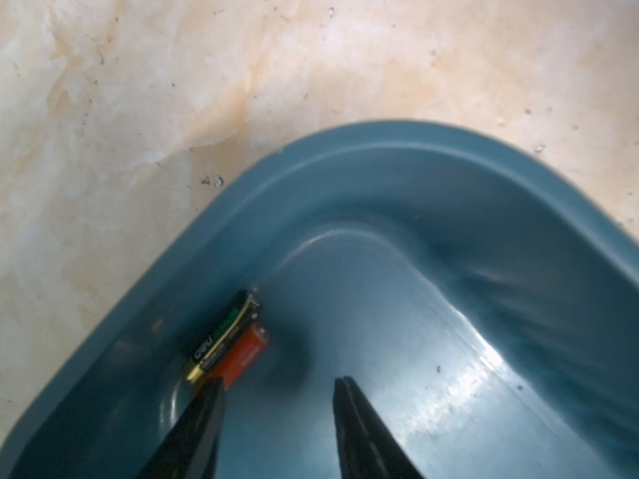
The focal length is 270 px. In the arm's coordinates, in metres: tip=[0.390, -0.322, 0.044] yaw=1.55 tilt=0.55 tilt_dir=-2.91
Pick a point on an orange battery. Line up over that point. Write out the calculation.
Orange battery: pixel (253, 341)
Going straight down, the gripper lands at: (294, 364)
Gap right in the image ≈ -0.016 m
Gap up in the image ≈ 0.011 m
Image right, in the arm's axes = (cos(yaw), sin(yaw)) = (cos(1.55), sin(1.55)) = (0.021, 1.000)
Image up, in the arm's axes = (-sin(yaw), cos(yaw)) = (-1.000, 0.021)
Move = gap right · image right + gap up · image up = -0.016 · (0.021, 1.000) + 0.011 · (-1.000, 0.021) = (-0.011, -0.016) m
Target = tip + move = (0.390, -0.322) + (-0.011, -0.016) = (0.379, -0.338) m
Length of the move = √((-0.011)² + (-0.016)²) = 0.019 m
Lined up already (within 0.02 m)? 0.019 < 0.02, so yes
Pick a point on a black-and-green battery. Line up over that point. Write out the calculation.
Black-and-green battery: pixel (245, 309)
Going straight down, the gripper lands at: (294, 364)
Gap right in the image ≈ -0.019 m
Gap up in the image ≈ 0.024 m
Image right, in the arm's axes = (cos(yaw), sin(yaw)) = (cos(1.55), sin(1.55)) = (0.021, 1.000)
Image up, in the arm's axes = (-sin(yaw), cos(yaw)) = (-1.000, 0.021)
Move = gap right · image right + gap up · image up = -0.019 · (0.021, 1.000) + 0.024 · (-1.000, 0.021) = (-0.024, -0.018) m
Target = tip + move = (0.390, -0.322) + (-0.024, -0.018) = (0.366, -0.340) m
Length of the move = √((-0.024)² + (-0.018)²) = 0.030 m
Lined up already (within 0.02 m)? 0.030 ≥ 0.02, so no
